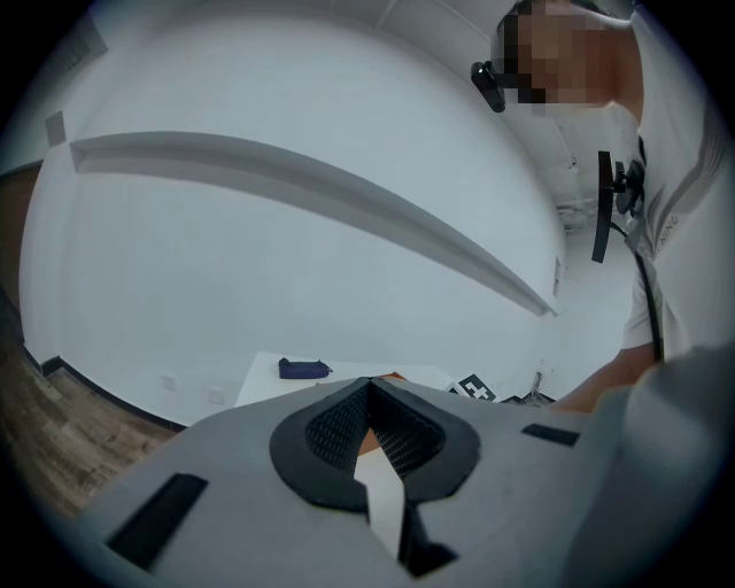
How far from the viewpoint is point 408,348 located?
100.3 cm

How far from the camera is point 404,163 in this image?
698mm

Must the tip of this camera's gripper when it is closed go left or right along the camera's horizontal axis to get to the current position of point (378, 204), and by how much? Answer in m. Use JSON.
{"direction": "right", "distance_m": 0.042}

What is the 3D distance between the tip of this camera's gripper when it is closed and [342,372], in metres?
0.525

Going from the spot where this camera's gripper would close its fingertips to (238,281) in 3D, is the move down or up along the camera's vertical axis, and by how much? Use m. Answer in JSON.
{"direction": "up", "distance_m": 0.105}

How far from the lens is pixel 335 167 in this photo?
0.587m

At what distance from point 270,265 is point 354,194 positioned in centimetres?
51.1

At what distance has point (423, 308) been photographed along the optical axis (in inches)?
39.74

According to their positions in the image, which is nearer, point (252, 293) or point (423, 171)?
point (252, 293)

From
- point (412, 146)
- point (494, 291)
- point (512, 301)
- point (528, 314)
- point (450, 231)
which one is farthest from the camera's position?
point (528, 314)

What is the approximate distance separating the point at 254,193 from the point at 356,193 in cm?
46.7

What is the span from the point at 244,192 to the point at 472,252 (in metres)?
1.332

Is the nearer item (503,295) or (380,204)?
(380,204)

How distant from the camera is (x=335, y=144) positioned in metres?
0.575

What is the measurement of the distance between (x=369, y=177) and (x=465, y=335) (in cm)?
122.6

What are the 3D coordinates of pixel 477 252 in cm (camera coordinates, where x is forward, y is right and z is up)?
(102.4, 72.0, 27.8)

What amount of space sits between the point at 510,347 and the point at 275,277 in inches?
88.51

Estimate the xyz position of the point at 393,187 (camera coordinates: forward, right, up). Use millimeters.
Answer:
(689, 109, 468)

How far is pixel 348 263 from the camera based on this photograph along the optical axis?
813 millimetres

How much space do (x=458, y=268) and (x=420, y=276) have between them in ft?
1.105

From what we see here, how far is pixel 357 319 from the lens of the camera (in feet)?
2.830

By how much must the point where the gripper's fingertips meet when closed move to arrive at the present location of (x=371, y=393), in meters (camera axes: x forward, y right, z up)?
(-0.009, -0.006, -0.010)

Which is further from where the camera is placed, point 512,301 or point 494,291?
point 512,301

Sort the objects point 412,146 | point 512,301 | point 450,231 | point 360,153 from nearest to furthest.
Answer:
point 360,153 → point 412,146 → point 450,231 → point 512,301

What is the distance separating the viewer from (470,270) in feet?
3.744

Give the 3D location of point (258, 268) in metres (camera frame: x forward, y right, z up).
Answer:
(0.669, -0.470, 0.111)

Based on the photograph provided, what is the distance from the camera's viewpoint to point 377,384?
10.0 cm
